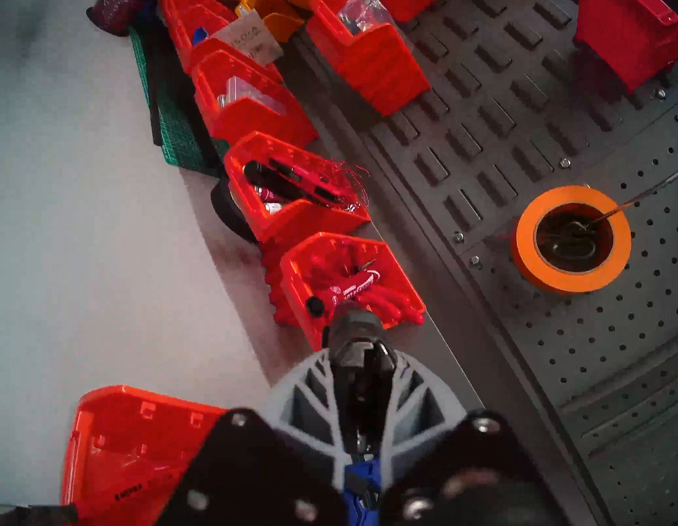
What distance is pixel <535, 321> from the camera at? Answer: Close to 13.6 in.
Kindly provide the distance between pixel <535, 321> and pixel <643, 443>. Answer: About 7.8 in, straight-line.
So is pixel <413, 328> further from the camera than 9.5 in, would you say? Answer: yep
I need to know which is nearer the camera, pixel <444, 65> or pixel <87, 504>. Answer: That would be pixel <87, 504>.
